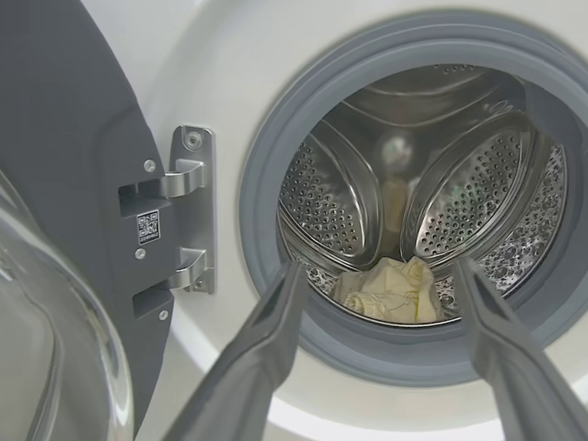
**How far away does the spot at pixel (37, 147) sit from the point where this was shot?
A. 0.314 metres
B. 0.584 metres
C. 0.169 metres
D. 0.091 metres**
C

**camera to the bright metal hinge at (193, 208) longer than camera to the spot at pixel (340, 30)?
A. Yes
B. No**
A

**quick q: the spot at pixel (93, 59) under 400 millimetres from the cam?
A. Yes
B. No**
A

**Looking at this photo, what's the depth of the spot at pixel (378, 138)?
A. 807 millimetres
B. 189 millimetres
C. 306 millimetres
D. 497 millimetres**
D

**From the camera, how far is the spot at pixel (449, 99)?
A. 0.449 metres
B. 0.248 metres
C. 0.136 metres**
A

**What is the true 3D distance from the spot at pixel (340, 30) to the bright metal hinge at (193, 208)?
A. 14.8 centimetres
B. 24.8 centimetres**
A

